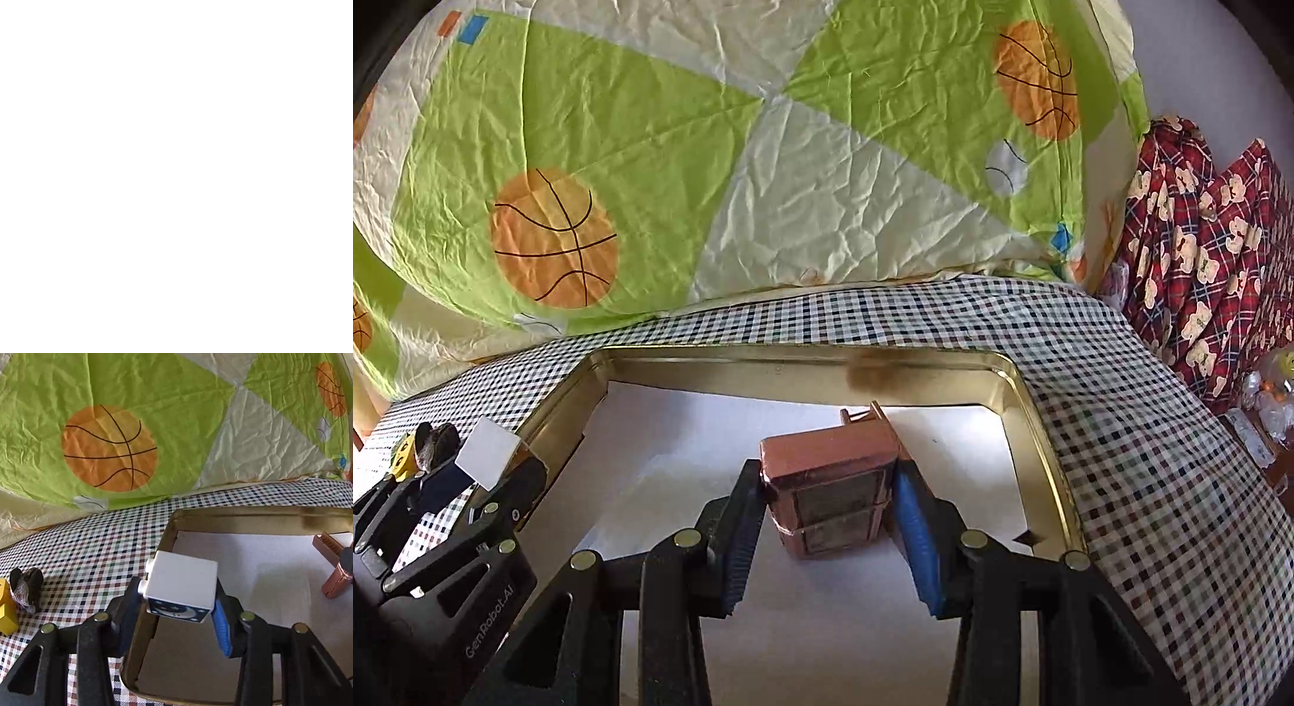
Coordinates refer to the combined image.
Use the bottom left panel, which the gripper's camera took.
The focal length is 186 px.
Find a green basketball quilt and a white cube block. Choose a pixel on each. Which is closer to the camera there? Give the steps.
Green basketball quilt: pixel (110, 419), depth ≈ 23.6 cm
White cube block: pixel (184, 585), depth ≈ 9.8 cm
Depths: 9.8 < 23.6
Closer to the camera: white cube block
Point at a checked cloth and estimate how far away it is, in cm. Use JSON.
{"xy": [89, 552], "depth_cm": 26.9}
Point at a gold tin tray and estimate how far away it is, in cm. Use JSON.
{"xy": [240, 512], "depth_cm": 21.3}
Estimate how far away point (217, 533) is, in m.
0.236
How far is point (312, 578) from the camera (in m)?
0.158
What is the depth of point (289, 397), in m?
0.245
